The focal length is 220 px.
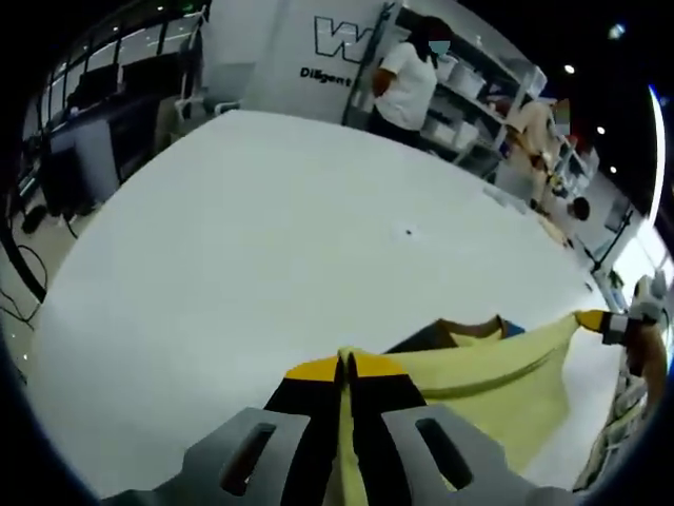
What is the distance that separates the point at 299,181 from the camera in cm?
35.1

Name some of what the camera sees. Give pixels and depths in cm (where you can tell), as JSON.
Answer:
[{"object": "white shirt", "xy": [405, 84], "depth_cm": 99.3}, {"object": "white table", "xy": [263, 241], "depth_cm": 23.7}, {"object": "pale yellow garment", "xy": [506, 369]}]

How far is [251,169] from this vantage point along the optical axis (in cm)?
34.4

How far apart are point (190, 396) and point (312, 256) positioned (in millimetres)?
184

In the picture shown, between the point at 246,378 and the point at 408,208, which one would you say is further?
the point at 408,208

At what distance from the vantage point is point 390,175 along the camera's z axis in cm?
48.7

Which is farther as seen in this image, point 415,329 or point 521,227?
point 521,227

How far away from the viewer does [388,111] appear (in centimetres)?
110.8

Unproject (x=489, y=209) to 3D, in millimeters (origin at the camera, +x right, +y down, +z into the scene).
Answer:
(469, -138, 593)

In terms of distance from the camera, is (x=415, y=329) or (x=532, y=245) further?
(x=532, y=245)

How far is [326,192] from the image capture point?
35.0 centimetres

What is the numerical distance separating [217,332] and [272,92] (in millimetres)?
2423

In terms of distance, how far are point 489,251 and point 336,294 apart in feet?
1.147

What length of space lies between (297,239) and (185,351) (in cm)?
17.0

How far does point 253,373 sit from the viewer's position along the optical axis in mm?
140

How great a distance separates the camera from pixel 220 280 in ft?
0.613

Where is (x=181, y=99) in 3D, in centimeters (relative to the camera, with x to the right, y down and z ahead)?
(-142.2, -135.8, 124.5)

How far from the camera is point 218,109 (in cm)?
108.9
